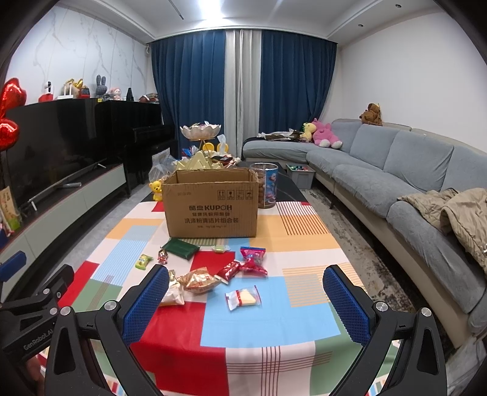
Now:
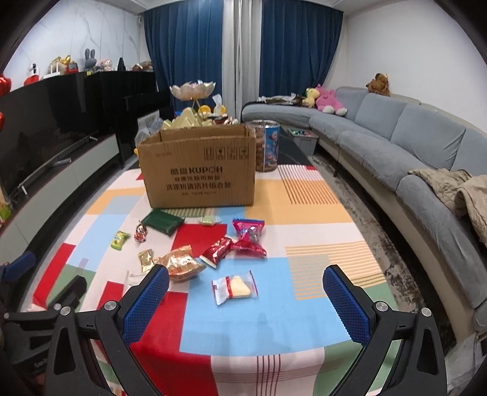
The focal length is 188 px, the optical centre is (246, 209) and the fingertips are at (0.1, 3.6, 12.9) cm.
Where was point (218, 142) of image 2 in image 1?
[229, 186]
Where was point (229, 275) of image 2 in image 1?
[239, 289]
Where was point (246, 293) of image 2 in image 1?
[252, 301]
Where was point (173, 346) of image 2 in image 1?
[195, 342]
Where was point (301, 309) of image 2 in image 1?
[296, 313]
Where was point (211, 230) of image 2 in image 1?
[222, 256]
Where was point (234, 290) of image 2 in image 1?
[242, 299]
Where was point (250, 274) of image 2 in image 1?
[255, 287]
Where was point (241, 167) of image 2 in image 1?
[247, 205]
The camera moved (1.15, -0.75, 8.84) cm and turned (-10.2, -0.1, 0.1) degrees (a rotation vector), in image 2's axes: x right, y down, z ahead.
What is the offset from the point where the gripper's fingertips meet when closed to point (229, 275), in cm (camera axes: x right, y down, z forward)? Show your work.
Match in image 1: (239, 289)
Lens distortion: too large to triangulate
Depth ≈ 26.1 cm
Right of the camera ≈ -2.4 cm
Down from the camera ≈ 9.6 cm
From the fingertips = (right, down, depth) − fingertips = (-2.4, 9.6, 26.1) − (0.1, 3.6, 12.9) = (-2.5, 6.0, 13.2) cm
Between the fingers? no
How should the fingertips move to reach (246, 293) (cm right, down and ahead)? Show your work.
Match in image 1: (252, 301)
Lens distortion: too large to triangulate
Depth ≈ 23.6 cm
Right of the camera ≈ 0.0 cm
Down from the camera ≈ 11.2 cm
From the fingertips = (right, down, depth) − fingertips = (0.0, 11.2, 23.6) − (0.1, 3.6, 12.9) = (-0.1, 7.6, 10.7) cm
Between the fingers? no
